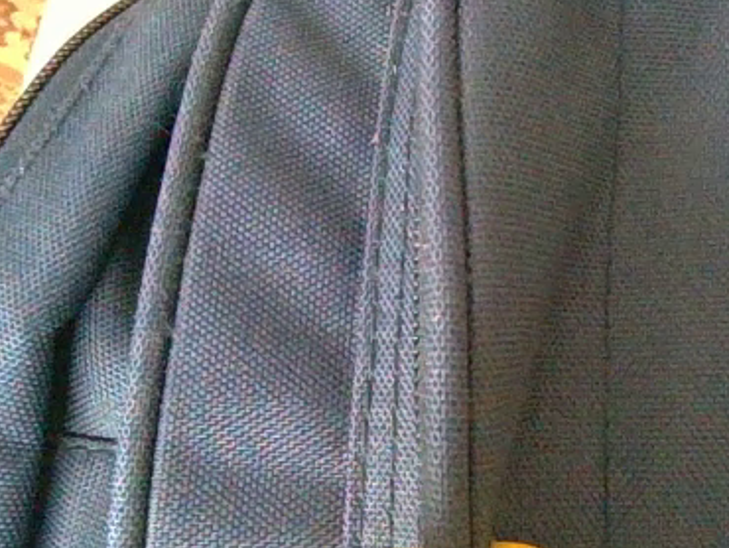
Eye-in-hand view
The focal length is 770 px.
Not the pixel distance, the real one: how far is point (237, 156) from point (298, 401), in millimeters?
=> 36
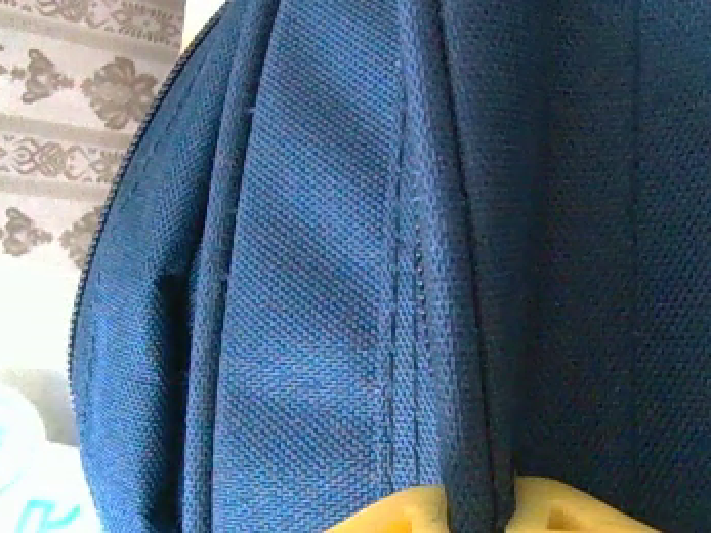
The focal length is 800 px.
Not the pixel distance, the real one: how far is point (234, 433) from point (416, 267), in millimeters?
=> 37
